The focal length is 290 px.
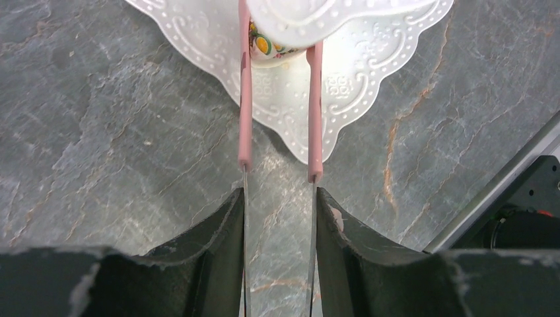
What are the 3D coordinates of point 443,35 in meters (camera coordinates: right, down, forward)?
(0.149, -0.116, 0.265)

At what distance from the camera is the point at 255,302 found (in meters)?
0.227

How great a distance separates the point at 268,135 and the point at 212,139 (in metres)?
0.043

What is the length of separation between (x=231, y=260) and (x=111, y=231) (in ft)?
0.485

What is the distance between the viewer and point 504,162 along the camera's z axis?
0.290m

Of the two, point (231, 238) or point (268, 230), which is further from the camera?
point (268, 230)

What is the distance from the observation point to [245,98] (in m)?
0.159

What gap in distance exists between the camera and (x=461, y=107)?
10.78 inches

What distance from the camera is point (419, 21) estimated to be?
23.8 centimetres

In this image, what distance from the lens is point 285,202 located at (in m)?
0.230

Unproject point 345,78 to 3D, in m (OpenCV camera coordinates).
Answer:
(0.049, -0.066, 0.231)

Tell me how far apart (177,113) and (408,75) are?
20.1cm

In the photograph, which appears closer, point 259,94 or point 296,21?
point 296,21

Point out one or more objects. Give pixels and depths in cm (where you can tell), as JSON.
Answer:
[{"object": "stand", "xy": [370, 59], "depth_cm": 23.4}, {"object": "pastry", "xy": [264, 45]}]

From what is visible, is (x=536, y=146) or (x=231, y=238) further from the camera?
(x=536, y=146)

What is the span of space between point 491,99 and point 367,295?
0.311 metres

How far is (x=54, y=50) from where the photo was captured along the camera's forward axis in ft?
0.608

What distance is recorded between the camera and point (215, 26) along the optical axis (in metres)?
0.204
